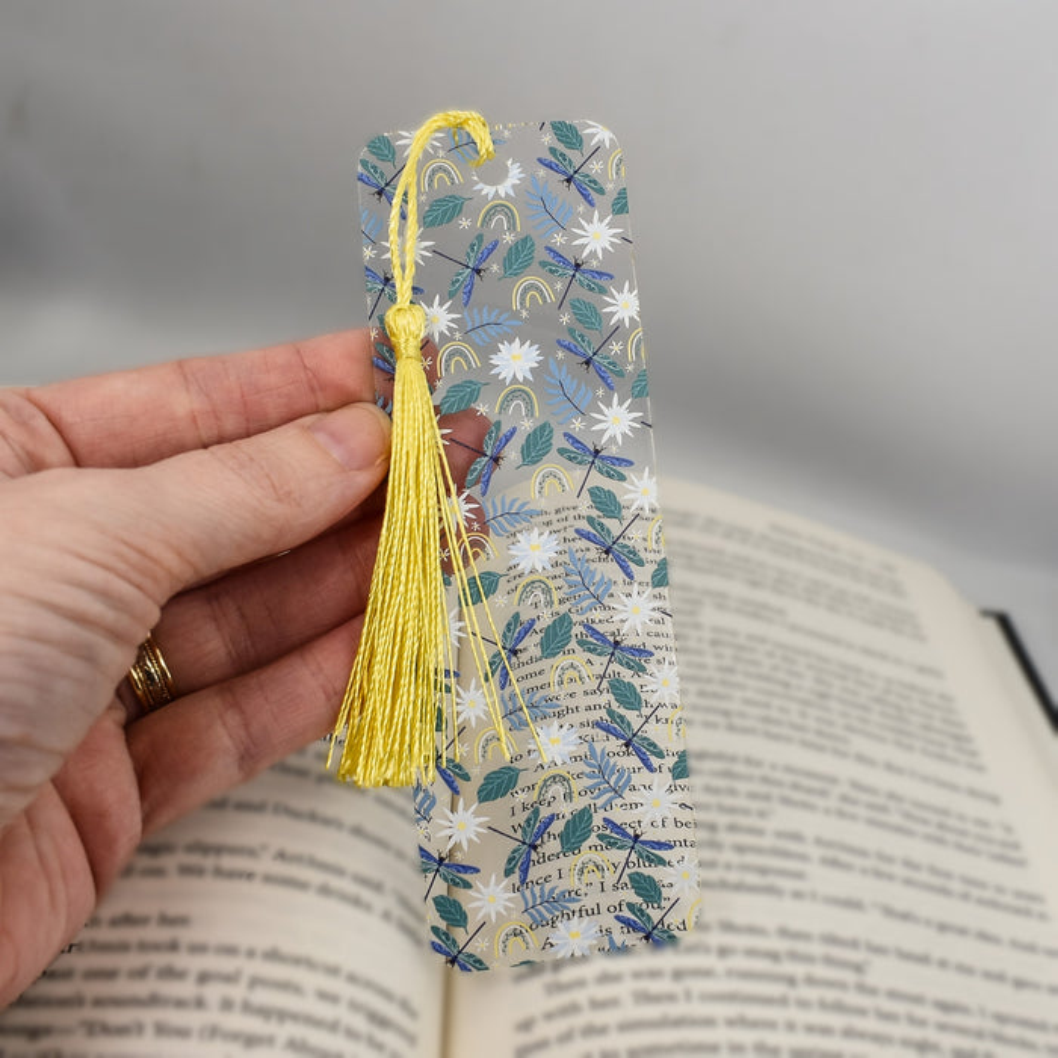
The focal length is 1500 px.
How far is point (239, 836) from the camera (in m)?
0.277
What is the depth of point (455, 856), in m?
0.274
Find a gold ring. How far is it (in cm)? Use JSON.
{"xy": [151, 677], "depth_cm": 28.9}
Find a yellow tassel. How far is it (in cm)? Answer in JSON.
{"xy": [414, 546], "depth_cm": 26.5}
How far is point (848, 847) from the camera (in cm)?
31.0
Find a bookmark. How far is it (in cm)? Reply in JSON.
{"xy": [520, 553], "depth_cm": 27.8}
